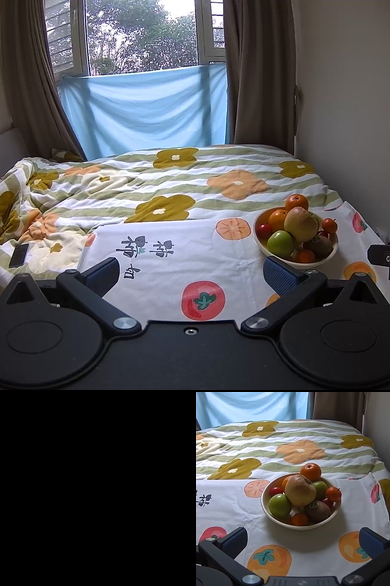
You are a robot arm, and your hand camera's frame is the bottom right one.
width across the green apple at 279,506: 52 mm.
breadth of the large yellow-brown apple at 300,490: 65 mm.
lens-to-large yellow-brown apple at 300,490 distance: 377 mm.
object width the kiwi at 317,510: 51 mm.
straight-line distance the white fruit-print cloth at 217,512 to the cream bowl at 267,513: 161 mm.
